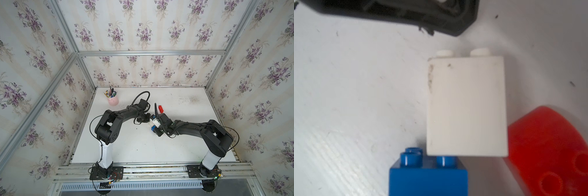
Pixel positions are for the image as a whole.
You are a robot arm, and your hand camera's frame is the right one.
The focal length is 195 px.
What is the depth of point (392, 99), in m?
0.114
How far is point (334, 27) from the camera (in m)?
0.122
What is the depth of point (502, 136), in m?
0.083
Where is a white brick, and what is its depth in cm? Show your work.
Pixel: (467, 105)
Edge pixels: (427, 102), (506, 102)
Span in the image = 506 - 427 = 79 px
Actual span ≈ 3.4 cm
Depth = focal length * actual span / span in the image = 195 * 3.4 / 79 = 8.4 cm
